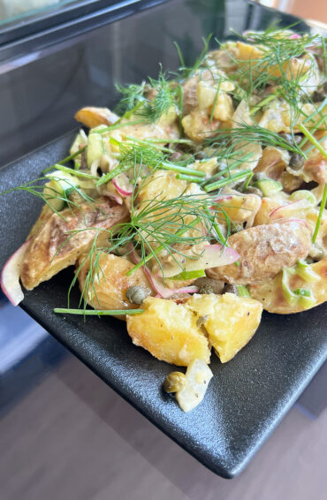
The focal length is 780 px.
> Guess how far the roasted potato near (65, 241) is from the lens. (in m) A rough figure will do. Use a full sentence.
The camera is separated from the roasted potato near (65, 241) by 0.33 meters.
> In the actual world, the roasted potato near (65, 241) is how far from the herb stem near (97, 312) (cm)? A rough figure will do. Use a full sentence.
The distance separating the roasted potato near (65, 241) and the herb stem near (97, 312) is roughly 3 centimeters.
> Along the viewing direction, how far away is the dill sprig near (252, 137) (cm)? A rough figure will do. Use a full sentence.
The distance from the camera to the dill sprig near (252, 137) is 37 centimeters.
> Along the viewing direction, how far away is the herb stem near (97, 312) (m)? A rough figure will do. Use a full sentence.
Relative to the camera, the herb stem near (97, 312) sits at a depth of 0.32 meters.
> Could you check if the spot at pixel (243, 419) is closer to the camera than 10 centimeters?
No.
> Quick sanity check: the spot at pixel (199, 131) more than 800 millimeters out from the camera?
No.
